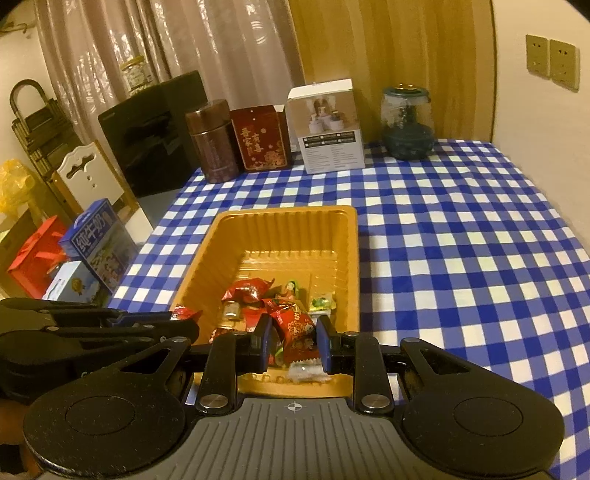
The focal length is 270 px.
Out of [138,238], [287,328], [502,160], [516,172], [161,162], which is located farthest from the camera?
[138,238]

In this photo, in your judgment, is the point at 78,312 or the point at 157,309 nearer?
the point at 78,312

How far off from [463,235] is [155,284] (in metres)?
0.524

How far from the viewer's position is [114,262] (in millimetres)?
852

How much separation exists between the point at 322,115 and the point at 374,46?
0.242 m

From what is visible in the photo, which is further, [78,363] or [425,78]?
[425,78]

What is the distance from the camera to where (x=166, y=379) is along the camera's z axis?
62 mm

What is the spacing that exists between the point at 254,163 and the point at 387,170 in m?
0.314

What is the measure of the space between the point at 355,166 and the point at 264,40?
1.123m

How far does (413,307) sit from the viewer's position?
1.040 ft

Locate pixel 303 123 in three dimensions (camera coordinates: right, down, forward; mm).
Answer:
(20, -275, 528)

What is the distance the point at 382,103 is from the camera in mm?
526

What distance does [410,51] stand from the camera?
479 millimetres

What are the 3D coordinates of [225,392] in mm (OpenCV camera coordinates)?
(-17, 33, 60)

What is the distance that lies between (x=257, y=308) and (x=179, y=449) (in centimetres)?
30.5

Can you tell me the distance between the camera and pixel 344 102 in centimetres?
48.1

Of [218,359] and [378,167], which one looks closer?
[218,359]

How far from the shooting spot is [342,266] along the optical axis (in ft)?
1.185

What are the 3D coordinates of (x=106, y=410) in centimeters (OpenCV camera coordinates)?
(-4.2, 3.5, 4.4)

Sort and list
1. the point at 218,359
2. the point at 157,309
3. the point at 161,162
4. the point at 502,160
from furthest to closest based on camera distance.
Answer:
1. the point at 161,162
2. the point at 502,160
3. the point at 157,309
4. the point at 218,359

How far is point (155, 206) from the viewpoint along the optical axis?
38.81 inches

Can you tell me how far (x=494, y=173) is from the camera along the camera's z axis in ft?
1.583

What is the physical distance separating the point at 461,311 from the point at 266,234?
1.004ft
